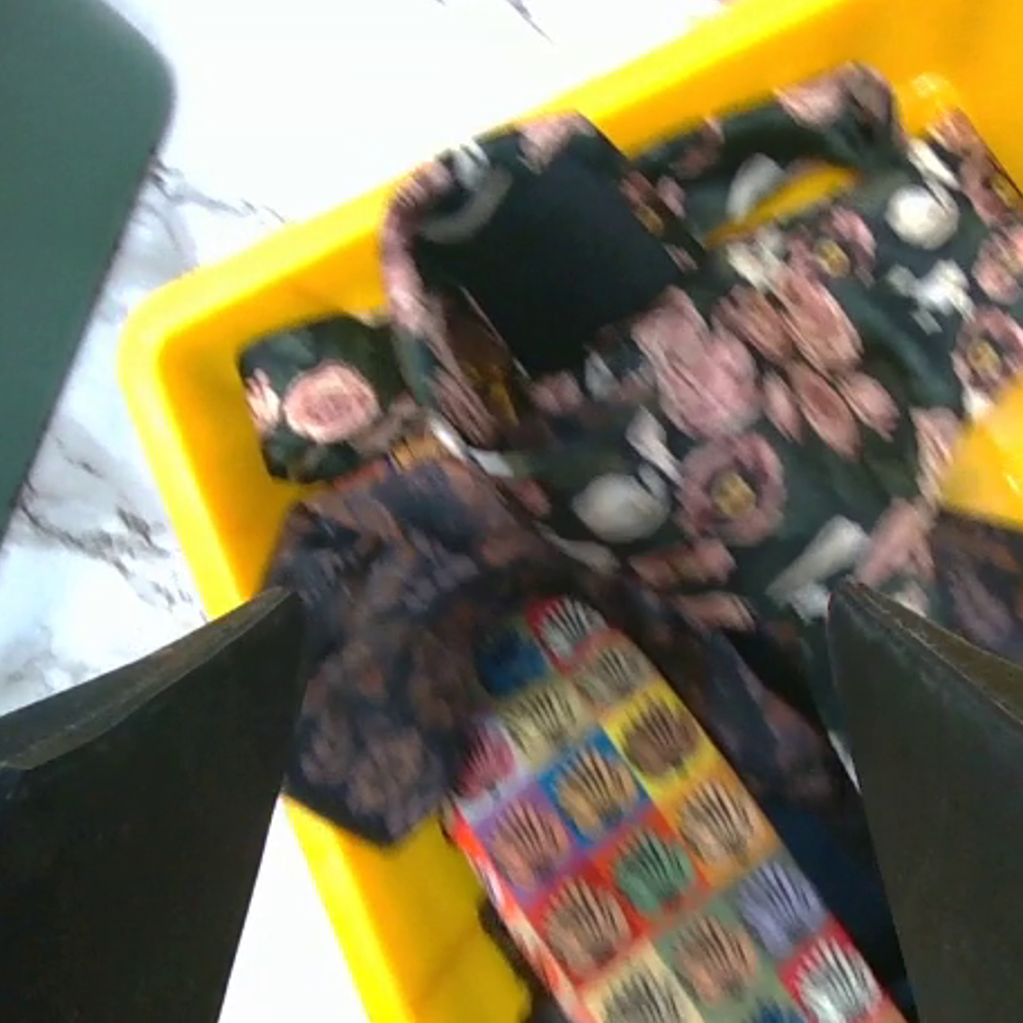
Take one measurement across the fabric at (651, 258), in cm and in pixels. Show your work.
Real size ≈ 12.8 cm
Opposite edges: (474, 141), (945, 453)
Apparent size = √((945 − 474)² + (453 − 141)²) = 565 px
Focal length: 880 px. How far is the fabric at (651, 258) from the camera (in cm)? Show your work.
Distance = focal length × real size ÷ apparent size = 880 × 12.8 ÷ 565 = 19.9 cm
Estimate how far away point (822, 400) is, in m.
0.200
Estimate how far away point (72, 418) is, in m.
0.293
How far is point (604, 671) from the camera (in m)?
0.220
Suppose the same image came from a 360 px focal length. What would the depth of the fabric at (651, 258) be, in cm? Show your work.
Distance = focal length × real size ÷ apparent size = 360 × 12.8 ÷ 565 = 8.2 cm
